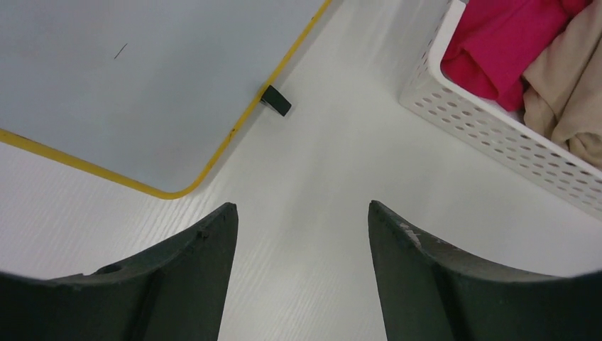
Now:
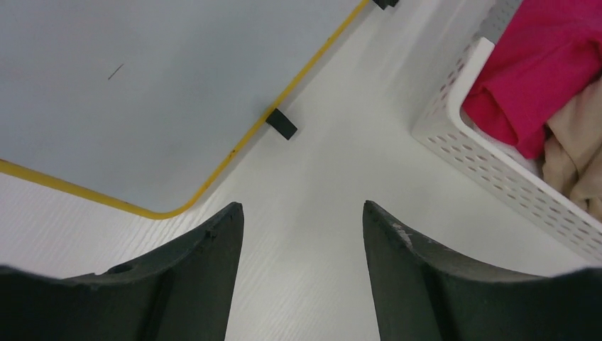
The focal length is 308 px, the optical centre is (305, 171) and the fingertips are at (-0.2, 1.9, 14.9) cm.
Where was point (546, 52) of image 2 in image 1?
[514, 9]
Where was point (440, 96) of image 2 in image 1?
[422, 61]
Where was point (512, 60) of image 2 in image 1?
[484, 20]
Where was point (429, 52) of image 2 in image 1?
[407, 24]
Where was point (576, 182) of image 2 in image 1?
[555, 125]
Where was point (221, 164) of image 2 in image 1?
[223, 143]
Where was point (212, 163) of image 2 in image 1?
[215, 142]
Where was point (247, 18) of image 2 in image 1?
out of view
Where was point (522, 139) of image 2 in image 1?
[502, 93]
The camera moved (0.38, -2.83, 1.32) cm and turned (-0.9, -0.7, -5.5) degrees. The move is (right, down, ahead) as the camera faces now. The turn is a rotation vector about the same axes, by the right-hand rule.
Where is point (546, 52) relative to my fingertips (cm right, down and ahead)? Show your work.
Same point in image 1: (514, 9)
Lens distortion: small
Without the rotation = (514, 9) rotated by (0.9, 0.7, 5.5) degrees = (536, 23)
Shift in y = 23 − 52 = -29 px
Pixels from centre = 23 − 171 = -148 px
Depth = (focal length × move down − pixels from centre × move ahead) / shift = (308 × (-2.83) − (-148) × 1.32) / (-29) = (-871.64 − (-195.36)) / (-29) = -676.28 / (-29) = 23.3 cm
Right of the camera ≈ 18.4 cm
Down from the camera ≈ -9.1 cm
Offset = (right, down, depth) − fingertips = (18.4, -9.1, 23.3) − (-0.2, 1.9, 14.9) = (18.6, -11.0, 8.4) cm
Would the fingertips close on that exact spot? no
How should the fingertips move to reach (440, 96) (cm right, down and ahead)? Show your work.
Same point in image 1: (422, 61)
Lens distortion: small
Without the rotation = (422, 61) rotated by (0.9, 0.7, 5.5) degrees = (437, 67)
Shift in y = 67 − 96 = -29 px
Pixels from centre = 67 − 171 = -104 px
Depth = (focal length × move down − pixels from centre × move ahead) / shift = (308 × (-2.83) − (-104) × 1.32) / (-29) = (-871.64 − (-137.28)) / (-29) = -734.36 / (-29) = 25.3 cm
Right of the camera = (x − centre x) × depth / focal length = (440 − 305) × 25.3 / 308 = 11.1 cm
Down from the camera = (y − centre y) × depth / focal length = (96 − 171) × 25.3 / 308 = -6.2 cm
Offset = (right, down, depth) − fingertips = (11.1, -6.2, 25.3) − (-0.2, 1.9, 14.9) = (11.3, -8.1, 10.4) cm
Would the fingertips close on that exact spot? no
